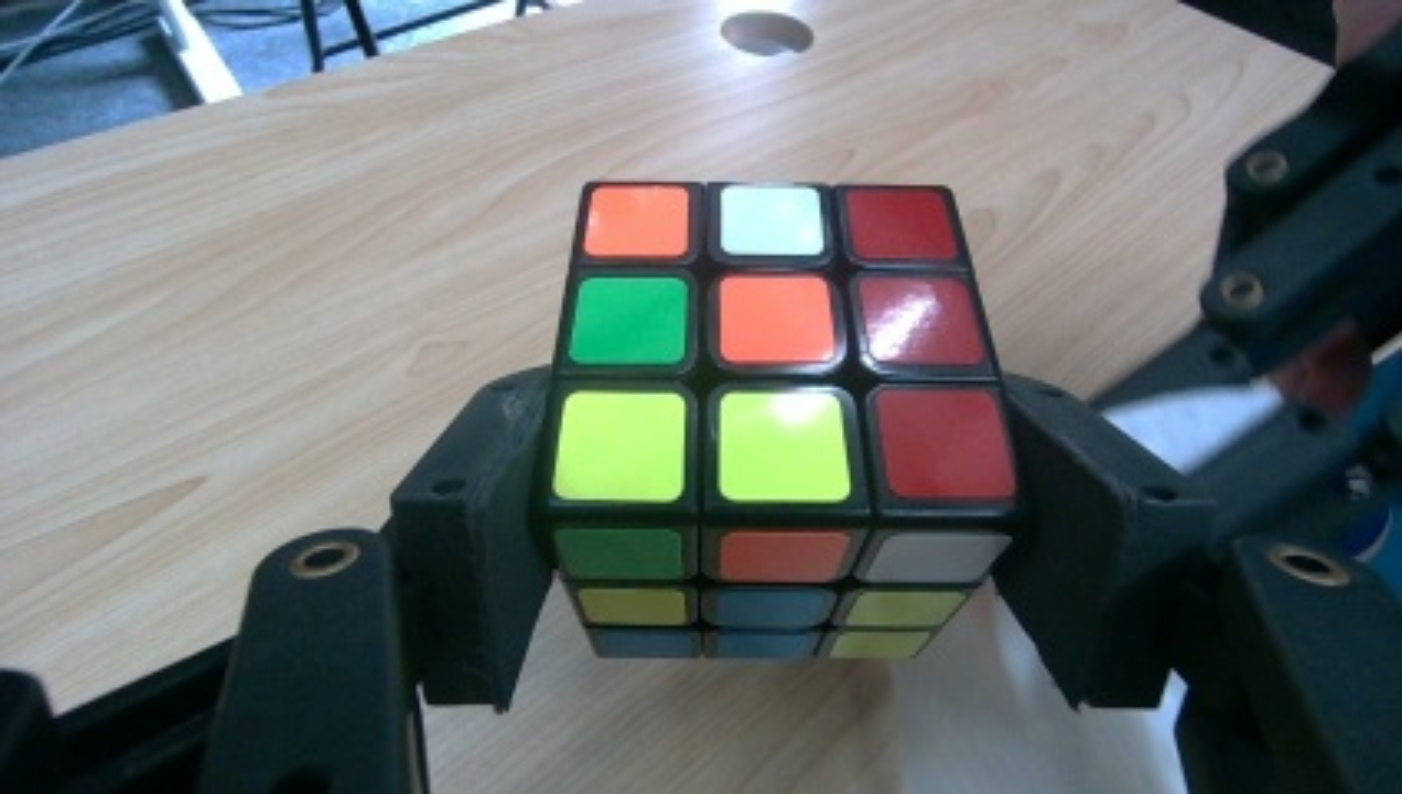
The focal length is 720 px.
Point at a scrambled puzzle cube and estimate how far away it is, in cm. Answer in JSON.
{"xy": [775, 487], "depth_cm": 7.2}
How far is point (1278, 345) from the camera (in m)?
0.105
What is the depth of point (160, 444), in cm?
20.9
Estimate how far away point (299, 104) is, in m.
0.318
